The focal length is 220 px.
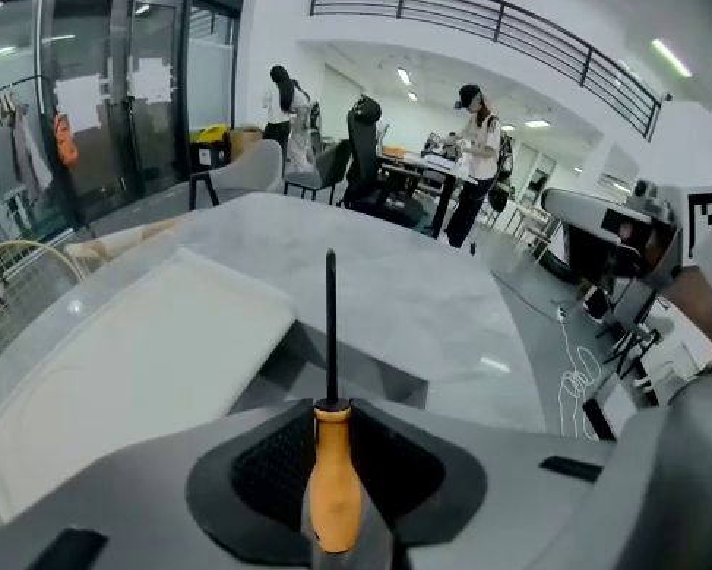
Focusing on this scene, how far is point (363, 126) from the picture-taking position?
1313 millimetres

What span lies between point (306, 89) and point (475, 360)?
521.1cm

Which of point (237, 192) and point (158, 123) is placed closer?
point (237, 192)

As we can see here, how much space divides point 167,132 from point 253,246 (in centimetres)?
306.7

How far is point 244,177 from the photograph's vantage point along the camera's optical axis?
101.5 centimetres

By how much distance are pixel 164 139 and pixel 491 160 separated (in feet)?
11.613

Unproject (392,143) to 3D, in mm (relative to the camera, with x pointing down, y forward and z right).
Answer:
(-3969, 5682, 1094)

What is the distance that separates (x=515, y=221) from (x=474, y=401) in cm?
449.0

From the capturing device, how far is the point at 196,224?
371 millimetres

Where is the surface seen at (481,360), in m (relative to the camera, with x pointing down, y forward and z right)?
(0.097, 0.267, 0.167)

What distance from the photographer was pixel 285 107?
215.7 centimetres

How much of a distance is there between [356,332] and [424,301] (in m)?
0.133

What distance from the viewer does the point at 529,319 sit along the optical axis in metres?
1.677

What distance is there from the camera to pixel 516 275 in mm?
2272

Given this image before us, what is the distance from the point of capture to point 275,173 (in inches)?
36.51

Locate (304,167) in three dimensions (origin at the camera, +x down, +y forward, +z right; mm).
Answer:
(-1807, 3095, -747)

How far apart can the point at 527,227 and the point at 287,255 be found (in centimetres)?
381.8

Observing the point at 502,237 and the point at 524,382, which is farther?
the point at 502,237

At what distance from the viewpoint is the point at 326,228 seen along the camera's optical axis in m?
0.448

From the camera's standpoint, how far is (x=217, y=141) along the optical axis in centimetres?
244.5

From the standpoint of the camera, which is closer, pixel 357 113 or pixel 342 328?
pixel 342 328

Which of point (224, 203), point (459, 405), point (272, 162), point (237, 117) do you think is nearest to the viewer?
point (459, 405)

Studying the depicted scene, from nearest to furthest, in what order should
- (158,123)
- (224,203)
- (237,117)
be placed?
1. (224,203)
2. (158,123)
3. (237,117)
